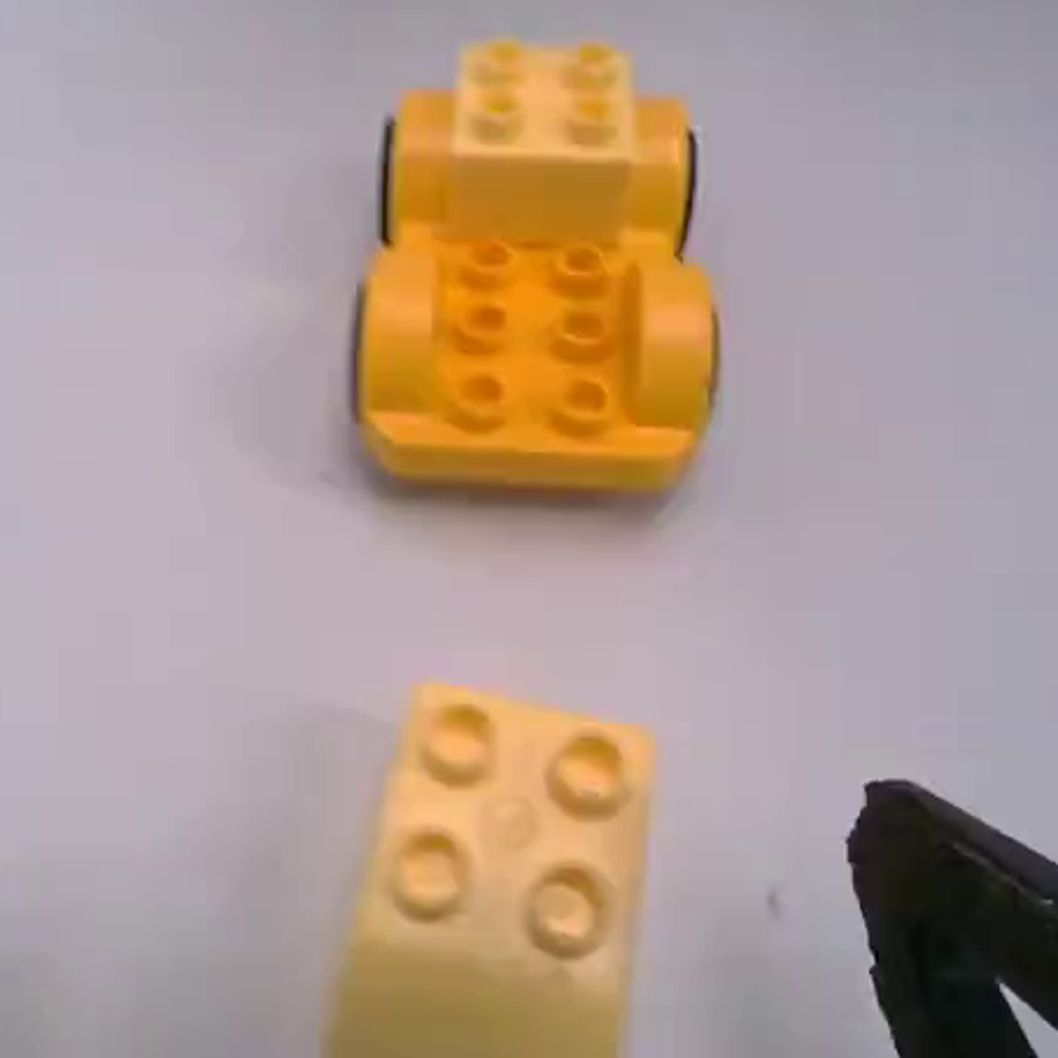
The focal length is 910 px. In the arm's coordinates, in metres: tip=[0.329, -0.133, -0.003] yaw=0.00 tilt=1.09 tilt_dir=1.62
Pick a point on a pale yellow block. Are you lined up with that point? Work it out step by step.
Pale yellow block: pixel (492, 965)
Where the gripper would land if lowered vertically: (426, 862)
Offset right in the picture: about 0.007 m
Offset up in the picture: about -0.011 m
Picture right, in the arm's axes = (cos(yaw), sin(yaw)) = (cos(0.00), sin(0.00)) = (1.000, 0.000)
Picture up, in the arm's axes = (-sin(yaw), cos(yaw)) = (0.000, 1.000)
Move = offset right * picture right + offset up * picture up = 0.007 * (1.000, 0.000) + (-0.011) * (0.000, 1.000) = (0.007, -0.011) m
New position = tip + move = (0.329, -0.133) + (0.007, -0.011) = (0.336, -0.144) m
Length of the move = sqrt(0.007^2 + (-0.011)^2) = 0.013 m
Lined up (within 0.02 m)? 0.013 < 0.02, so yes
